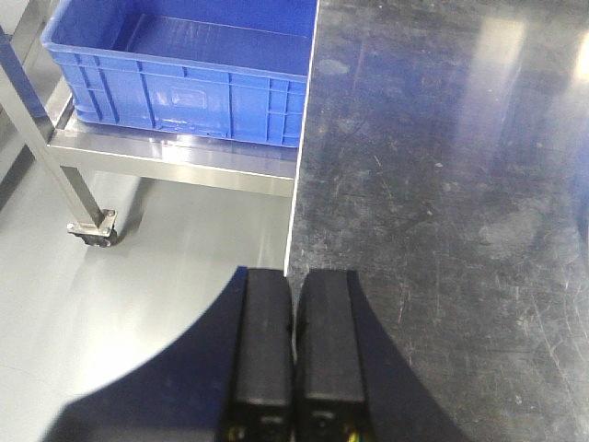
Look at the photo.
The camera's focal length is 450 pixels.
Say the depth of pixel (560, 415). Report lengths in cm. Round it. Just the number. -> 23
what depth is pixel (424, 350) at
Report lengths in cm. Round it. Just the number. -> 24
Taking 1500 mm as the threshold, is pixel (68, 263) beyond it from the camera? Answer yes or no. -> No.
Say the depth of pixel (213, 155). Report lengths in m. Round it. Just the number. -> 0.82
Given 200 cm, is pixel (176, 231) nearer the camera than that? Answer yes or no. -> Yes.
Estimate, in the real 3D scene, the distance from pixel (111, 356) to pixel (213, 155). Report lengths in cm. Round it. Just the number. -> 55
